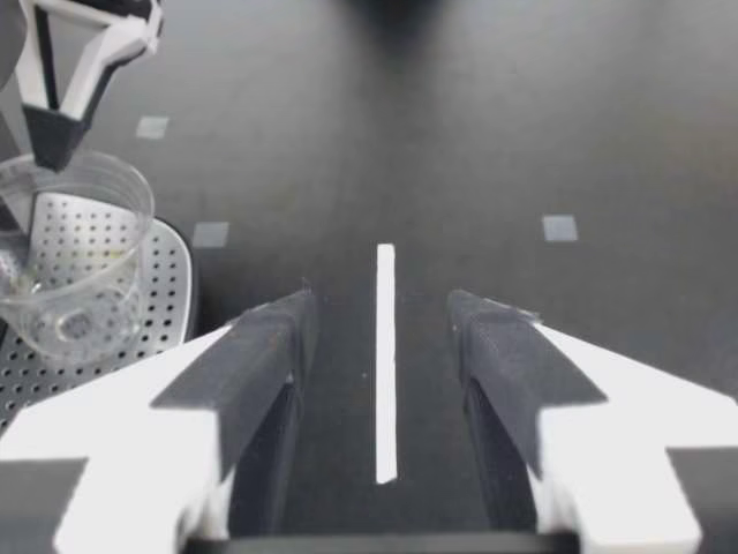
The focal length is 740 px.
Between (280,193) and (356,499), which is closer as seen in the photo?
(356,499)

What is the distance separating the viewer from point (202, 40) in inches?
20.77

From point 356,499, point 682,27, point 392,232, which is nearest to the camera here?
point 356,499

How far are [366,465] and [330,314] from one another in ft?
0.284

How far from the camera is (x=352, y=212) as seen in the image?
0.437 m

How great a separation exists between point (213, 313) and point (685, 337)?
25.2 centimetres

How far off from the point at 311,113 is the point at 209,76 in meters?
0.082

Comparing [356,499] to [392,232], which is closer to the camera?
[356,499]

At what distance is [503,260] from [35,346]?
0.245 metres

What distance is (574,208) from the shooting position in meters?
0.437

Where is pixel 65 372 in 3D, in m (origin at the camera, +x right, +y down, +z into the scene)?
(-0.156, 0.047, 0.350)

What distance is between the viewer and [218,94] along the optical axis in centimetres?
49.7

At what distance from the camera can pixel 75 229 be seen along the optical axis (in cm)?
39.6

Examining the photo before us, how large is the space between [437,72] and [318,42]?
90mm

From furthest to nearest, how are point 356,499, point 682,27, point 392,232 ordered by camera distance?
point 682,27 > point 392,232 > point 356,499

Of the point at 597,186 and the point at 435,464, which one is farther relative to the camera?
the point at 597,186

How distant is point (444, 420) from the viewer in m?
0.363

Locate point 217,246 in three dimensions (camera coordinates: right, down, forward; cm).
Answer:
(-10.1, -1.5, 42.6)

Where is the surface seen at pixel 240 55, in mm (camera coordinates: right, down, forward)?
(-107, -153, 518)

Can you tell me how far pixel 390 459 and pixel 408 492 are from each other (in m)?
0.018

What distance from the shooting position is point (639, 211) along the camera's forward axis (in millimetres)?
434

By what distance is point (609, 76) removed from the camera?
1.639 ft

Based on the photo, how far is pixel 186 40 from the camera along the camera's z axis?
20.78 inches
